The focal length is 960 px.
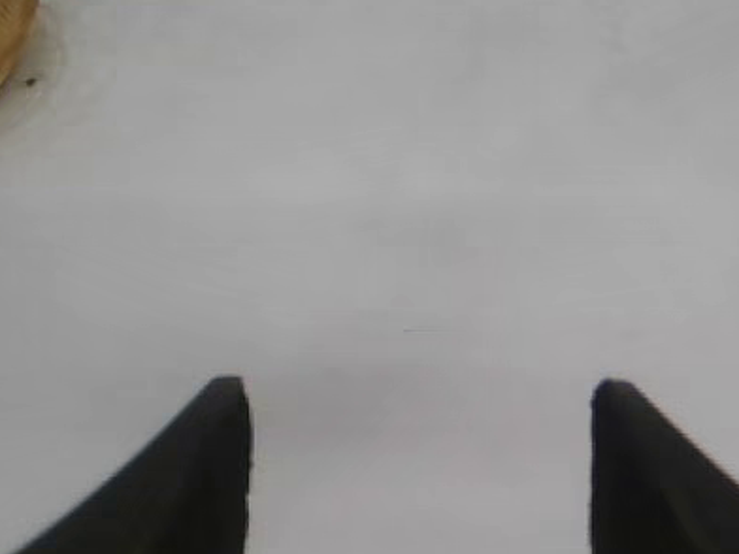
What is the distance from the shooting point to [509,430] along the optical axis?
359 mm

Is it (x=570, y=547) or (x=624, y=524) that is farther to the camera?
(x=570, y=547)

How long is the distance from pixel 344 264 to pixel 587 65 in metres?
0.15

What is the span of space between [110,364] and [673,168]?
0.25 meters

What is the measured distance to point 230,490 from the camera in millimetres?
112

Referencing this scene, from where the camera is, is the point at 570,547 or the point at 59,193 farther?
the point at 59,193

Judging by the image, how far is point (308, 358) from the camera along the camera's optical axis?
1.234 feet

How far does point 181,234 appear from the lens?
40.5 centimetres

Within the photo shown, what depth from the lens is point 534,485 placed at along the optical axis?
0.35m

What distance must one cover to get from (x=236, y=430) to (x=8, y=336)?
300 mm

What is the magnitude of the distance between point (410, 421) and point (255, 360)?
0.06m

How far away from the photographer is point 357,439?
1.183 ft

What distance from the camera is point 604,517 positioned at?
0.11m

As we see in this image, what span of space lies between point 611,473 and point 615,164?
1.053 ft

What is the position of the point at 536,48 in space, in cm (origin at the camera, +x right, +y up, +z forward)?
(7.9, 10.8, 44.6)

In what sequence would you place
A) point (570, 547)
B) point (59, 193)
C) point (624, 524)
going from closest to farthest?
point (624, 524) → point (570, 547) → point (59, 193)

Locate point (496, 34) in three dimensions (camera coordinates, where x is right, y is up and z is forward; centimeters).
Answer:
(6.0, 11.5, 45.0)

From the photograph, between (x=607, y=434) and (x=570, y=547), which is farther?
(x=570, y=547)

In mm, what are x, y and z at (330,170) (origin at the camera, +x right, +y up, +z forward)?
(-17, 46, 416)

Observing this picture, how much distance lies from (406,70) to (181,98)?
0.337ft

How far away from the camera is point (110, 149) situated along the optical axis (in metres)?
0.43

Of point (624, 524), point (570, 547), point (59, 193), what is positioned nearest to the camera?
point (624, 524)

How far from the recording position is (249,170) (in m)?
0.42
